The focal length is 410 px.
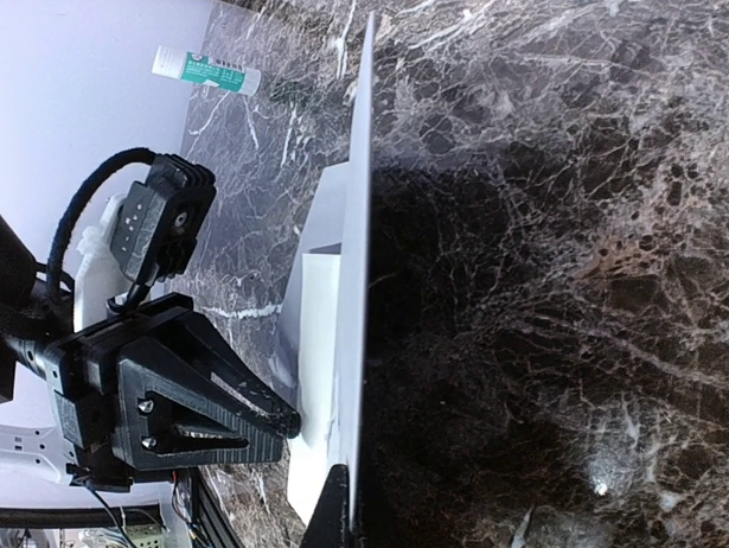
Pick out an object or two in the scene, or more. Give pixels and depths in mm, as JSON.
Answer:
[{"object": "white glue stick", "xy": [202, 70], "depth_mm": 271}]

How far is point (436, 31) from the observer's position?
143 mm

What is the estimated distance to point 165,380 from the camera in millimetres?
150

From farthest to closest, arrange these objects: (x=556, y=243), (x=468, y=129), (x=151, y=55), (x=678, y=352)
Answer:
(x=151, y=55), (x=468, y=129), (x=556, y=243), (x=678, y=352)

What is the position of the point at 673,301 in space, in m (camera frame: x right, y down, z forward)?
(0.072, 0.006, 0.076)

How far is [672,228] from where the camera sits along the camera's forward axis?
7.6 cm

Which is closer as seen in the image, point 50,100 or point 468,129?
point 468,129

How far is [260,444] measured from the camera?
163 mm

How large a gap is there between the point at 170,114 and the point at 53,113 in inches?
8.10

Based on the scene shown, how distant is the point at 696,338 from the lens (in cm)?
7.0

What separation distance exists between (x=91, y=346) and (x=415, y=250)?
0.14 meters

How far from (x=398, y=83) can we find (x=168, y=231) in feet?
0.38

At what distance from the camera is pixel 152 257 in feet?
0.50

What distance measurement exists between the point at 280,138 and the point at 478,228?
176 mm

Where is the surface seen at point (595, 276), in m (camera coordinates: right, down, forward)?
(0.059, 0.001, 0.093)

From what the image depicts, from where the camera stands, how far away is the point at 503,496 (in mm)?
107

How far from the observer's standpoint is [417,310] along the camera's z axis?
0.14 meters

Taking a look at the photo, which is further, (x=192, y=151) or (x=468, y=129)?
(x=192, y=151)
